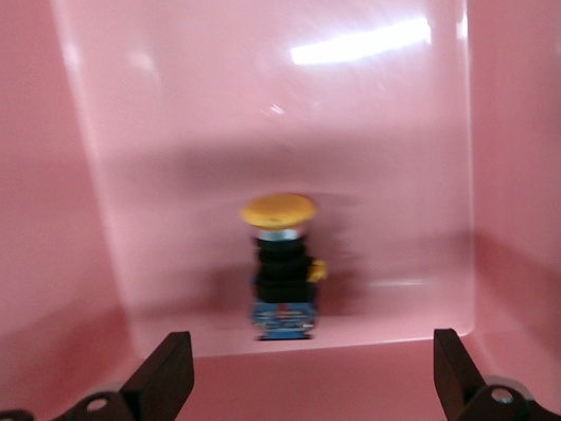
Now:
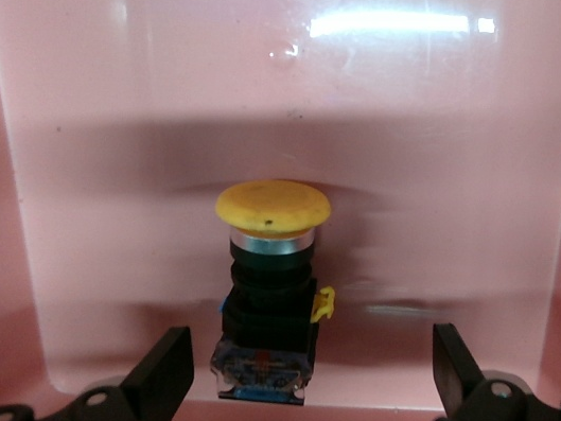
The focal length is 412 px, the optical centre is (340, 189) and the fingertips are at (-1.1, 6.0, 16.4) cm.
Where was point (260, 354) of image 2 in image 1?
[280, 307]
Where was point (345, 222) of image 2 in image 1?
[327, 215]
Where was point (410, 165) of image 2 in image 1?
[366, 173]
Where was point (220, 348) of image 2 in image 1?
[252, 306]
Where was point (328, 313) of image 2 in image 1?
[323, 276]
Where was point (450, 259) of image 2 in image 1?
[401, 235]
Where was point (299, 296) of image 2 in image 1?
[301, 266]
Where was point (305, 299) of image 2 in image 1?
[306, 266]
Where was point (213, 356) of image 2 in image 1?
[248, 312]
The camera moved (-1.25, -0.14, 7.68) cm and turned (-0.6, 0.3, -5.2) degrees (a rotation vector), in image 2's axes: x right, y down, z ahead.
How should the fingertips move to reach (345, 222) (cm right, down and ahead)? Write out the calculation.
Same point in image 1: (327, 215)
Lens distortion: small
Corrected for the turn = (327, 215) rotated by (0.6, -0.3, 5.2) degrees = (323, 209)
Parallax in x = 323 - 345 = -22 px
Pixels from centre = 323 - 340 = -17 px
Depth = (focal length * move right - pixels from centre * move ahead) / parallax = (412 * (-1.25) - (-17) * 7.68) / (-22) = (-515 - (-130.56)) / (-22) = -384.44 / (-22) = 17.5 cm
Right of the camera = (x - centre x) * depth / focal length = (345 - 340) * 17.5 / 412 = 0.2 cm
Down from the camera = (y - centre y) * depth / focal length = (222 - 189) * 17.5 / 412 = 1.4 cm
From the fingertips = (right, down, depth) - fingertips = (0.2, 1.4, 17.5) - (-1.1, 6.0, 16.4) = (1.3, -4.6, 1.1) cm
Is that point where the fingertips would close? no
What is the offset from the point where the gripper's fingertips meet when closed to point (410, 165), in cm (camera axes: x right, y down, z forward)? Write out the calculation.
Same point in image 1: (366, 173)
Lens distortion: small
Corrected for the turn = (366, 173) rotated by (0.6, -0.3, 5.2) degrees = (365, 171)
Parallax in x = 365 - 410 = -45 px
Pixels from centre = 365 - 340 = 25 px
Depth = (focal length * move right - pixels from centre * move ahead) / parallax = (412 * (-1.25) - 25 * 7.68) / (-45) = (-515 - 192) / (-45) = -707 / (-45) = 15.7 cm
Right of the camera = (x - centre x) * depth / focal length = (410 - 340) * 15.7 / 412 = 2.7 cm
Down from the camera = (y - centre y) * depth / focal length = (165 - 189) * 15.7 / 412 = -0.9 cm
From the fingertips = (right, down, depth) - fingertips = (2.7, -0.9, 15.7) - (-1.1, 6.0, 16.4) = (3.8, -6.9, -0.7) cm
Is that point where the fingertips would close? no
